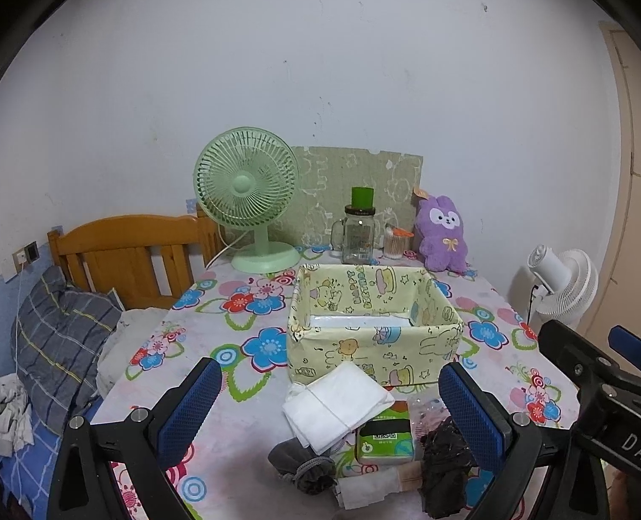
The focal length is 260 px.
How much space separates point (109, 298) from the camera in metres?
0.73

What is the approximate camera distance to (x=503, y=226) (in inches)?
27.90

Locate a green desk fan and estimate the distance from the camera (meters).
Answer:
(248,201), 0.482 meters

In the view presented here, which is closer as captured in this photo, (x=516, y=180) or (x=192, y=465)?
(x=192, y=465)

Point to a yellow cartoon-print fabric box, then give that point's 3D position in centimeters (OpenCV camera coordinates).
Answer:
(370, 347), at (5.2, 9.1, 25.6)

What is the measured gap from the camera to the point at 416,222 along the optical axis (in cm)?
66.6

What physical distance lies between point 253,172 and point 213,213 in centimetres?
12.7

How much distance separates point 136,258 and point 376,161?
32.47 inches

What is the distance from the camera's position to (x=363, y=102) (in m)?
0.60

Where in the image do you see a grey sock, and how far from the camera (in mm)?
(303, 464), 166 mm

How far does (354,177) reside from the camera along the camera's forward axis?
68.2 cm

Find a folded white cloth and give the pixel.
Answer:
[336, 407]

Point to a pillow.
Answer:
[61,341]

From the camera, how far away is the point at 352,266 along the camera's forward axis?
1.261 ft

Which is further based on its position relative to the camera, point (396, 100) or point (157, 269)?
point (157, 269)

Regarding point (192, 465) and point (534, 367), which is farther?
point (534, 367)

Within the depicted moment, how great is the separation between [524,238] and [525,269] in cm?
13.0

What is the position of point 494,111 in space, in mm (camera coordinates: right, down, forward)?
(519, -473, 570)

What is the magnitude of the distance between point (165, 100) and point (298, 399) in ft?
2.79

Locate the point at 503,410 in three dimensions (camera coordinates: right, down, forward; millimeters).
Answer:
(60, 48, 59)

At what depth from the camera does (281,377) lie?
306 millimetres

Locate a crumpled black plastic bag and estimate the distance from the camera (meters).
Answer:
(447,468), 0.148 meters

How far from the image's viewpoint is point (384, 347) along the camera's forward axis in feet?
0.84
